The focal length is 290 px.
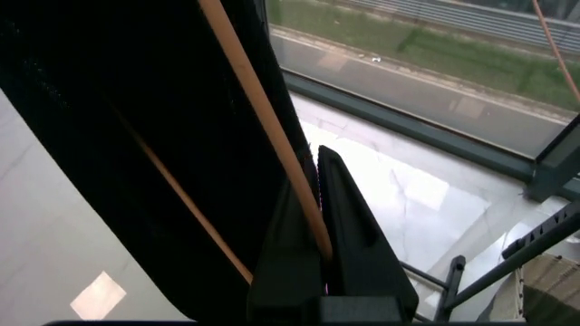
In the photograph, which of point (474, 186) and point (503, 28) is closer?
point (503, 28)

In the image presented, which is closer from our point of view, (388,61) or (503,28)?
(503,28)

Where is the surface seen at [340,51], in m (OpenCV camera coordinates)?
(0.250, -0.566, 1.473)

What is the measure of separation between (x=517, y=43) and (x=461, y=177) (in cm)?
55.9

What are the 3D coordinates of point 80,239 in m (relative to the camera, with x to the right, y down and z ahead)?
(-0.908, 0.328, 1.248)

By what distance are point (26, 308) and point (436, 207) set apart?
1661 millimetres

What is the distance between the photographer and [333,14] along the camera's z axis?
1357mm

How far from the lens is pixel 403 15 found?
3.907 ft

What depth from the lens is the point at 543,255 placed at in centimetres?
67.8

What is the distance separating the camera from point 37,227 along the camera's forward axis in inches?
50.72

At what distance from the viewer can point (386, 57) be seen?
1.360 m

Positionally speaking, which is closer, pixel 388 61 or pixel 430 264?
pixel 430 264

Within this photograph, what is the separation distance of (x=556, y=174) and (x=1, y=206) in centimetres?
240.6

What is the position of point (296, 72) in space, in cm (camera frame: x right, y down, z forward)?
(3.7, -53.5, 173.0)

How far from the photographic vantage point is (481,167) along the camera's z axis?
52.41 inches

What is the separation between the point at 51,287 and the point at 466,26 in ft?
6.196

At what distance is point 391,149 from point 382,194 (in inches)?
10.06

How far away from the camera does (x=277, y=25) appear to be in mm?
1579

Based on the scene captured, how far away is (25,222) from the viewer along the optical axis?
130.9 cm

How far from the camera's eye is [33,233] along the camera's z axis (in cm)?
127.0

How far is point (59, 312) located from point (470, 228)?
5.301ft
